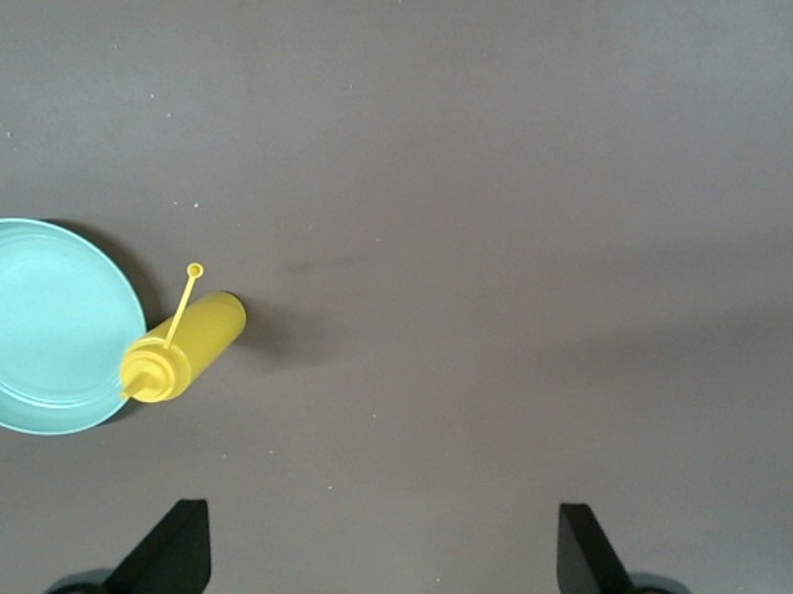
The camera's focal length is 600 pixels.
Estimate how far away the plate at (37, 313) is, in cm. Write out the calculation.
True size: about 19.6 cm
Edges: (39, 221), (39, 433)
Size in pixels = 433 - 221 = 212 px
Distance from the camera = focal length * true size / size in pixels = 600 * 19.6 / 212 = 55.5 cm
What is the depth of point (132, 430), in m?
0.567
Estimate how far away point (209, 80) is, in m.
0.490
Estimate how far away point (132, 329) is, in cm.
52.9
